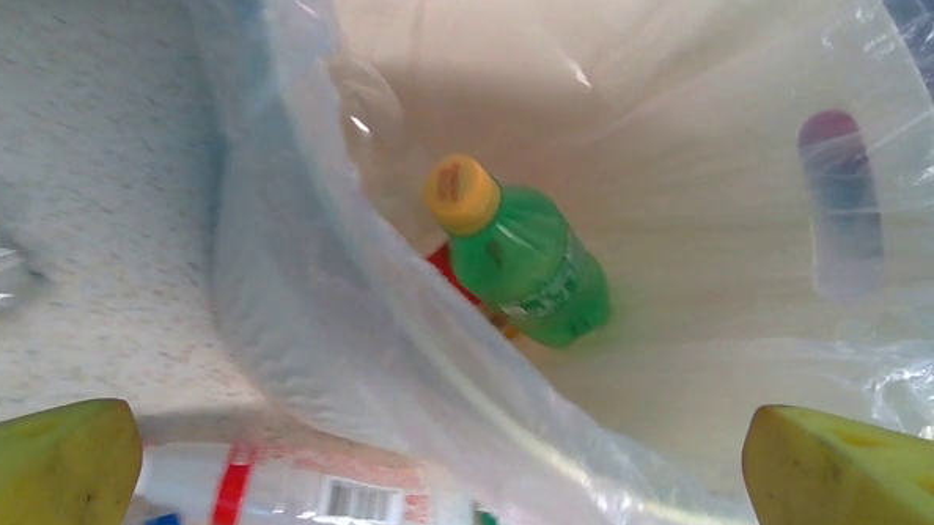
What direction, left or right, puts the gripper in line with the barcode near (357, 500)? left
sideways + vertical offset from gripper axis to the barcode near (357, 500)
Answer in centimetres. left 4.4 cm and down 22.1 cm
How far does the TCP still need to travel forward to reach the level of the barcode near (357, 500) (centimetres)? 15.8 cm
